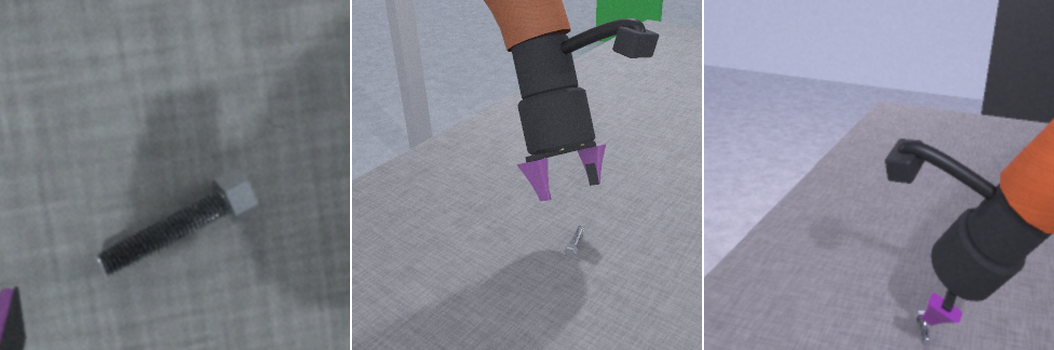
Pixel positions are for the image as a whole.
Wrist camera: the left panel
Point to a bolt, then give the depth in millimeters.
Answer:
(184, 222), 209 millimeters

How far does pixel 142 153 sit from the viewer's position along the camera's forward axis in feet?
0.704

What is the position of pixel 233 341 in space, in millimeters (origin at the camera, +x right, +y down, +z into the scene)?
(17, 49, 223)

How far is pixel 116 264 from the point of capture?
20.5 centimetres

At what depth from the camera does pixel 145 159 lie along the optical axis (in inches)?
8.46

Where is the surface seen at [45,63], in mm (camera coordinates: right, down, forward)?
(-35, -30, 207)

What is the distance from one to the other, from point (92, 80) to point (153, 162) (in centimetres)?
2.8

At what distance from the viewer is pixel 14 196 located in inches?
8.13

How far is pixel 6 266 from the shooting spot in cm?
20.7

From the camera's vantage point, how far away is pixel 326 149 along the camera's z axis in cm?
22.8

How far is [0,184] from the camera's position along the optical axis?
0.205 m

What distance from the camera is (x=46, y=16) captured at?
0.207m
